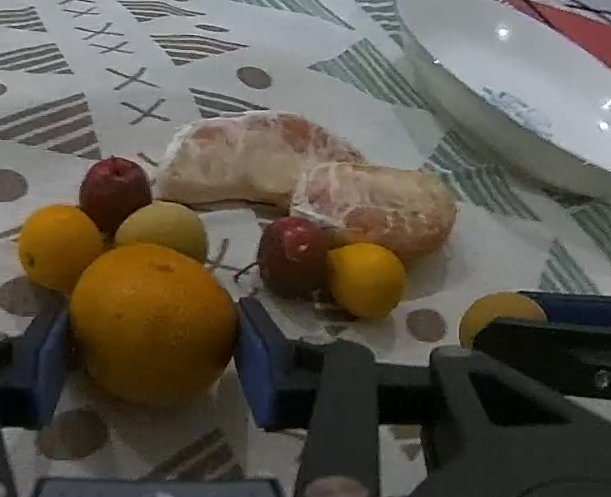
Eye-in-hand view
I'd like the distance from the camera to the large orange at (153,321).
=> 13 centimetres
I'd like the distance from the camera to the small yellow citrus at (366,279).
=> 20 centimetres
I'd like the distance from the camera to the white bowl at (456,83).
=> 29 centimetres
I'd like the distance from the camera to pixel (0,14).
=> 26 centimetres
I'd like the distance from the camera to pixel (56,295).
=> 17 centimetres
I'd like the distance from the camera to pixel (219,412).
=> 17 centimetres
